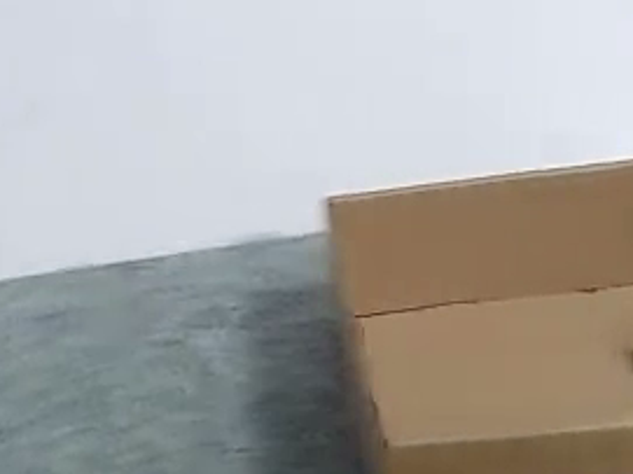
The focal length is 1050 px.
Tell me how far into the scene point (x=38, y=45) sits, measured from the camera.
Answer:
About 17.1 inches.
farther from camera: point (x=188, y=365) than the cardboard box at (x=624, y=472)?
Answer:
Yes.
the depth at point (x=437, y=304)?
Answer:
About 16.0 inches.
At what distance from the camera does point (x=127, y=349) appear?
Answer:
About 15.9 inches.
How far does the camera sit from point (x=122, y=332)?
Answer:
About 16.4 inches.
